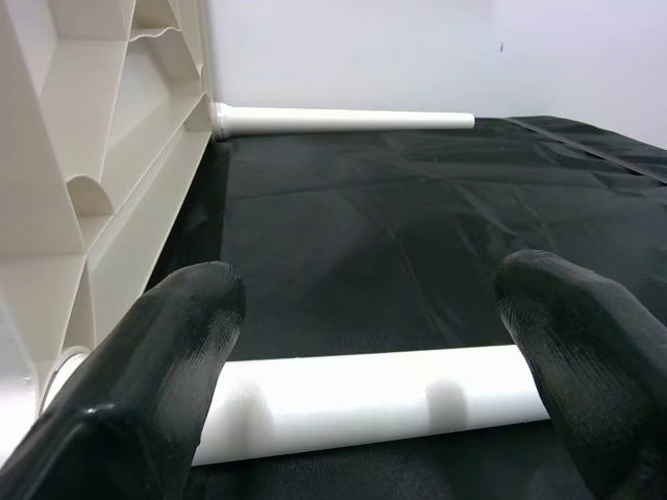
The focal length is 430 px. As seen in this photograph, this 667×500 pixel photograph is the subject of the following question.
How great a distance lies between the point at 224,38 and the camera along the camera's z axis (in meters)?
0.585

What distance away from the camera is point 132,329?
6.5 cm

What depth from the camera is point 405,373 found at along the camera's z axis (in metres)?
0.178

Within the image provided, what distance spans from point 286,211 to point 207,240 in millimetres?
81

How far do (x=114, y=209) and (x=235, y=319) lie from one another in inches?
6.46

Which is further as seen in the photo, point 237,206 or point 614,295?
point 237,206

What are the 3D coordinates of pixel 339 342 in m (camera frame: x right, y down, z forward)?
(0.001, 0.052, 0.242)

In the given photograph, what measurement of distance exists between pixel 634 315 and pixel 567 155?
1.970ft

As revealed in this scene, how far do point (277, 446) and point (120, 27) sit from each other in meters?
0.245

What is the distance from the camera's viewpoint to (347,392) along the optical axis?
0.169 m

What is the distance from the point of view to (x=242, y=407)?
160mm

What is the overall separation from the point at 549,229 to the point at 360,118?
13.39 inches

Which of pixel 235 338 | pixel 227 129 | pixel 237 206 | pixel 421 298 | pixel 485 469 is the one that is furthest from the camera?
pixel 227 129

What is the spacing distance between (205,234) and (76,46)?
0.502ft

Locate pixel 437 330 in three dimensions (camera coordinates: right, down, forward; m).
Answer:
(0.059, 0.048, 0.252)

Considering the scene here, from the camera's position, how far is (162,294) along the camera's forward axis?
0.241ft

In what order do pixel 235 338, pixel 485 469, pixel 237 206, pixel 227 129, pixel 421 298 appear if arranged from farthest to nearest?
pixel 227 129 > pixel 237 206 > pixel 421 298 > pixel 485 469 > pixel 235 338

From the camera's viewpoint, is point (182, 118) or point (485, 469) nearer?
point (485, 469)

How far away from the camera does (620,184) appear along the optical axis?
19.23 inches

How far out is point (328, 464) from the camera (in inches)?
6.79

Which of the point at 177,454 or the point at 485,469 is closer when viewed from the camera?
the point at 177,454

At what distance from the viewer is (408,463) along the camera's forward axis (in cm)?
17.4

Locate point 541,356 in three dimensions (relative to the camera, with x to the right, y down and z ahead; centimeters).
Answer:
(4.0, 2.1, 8.3)
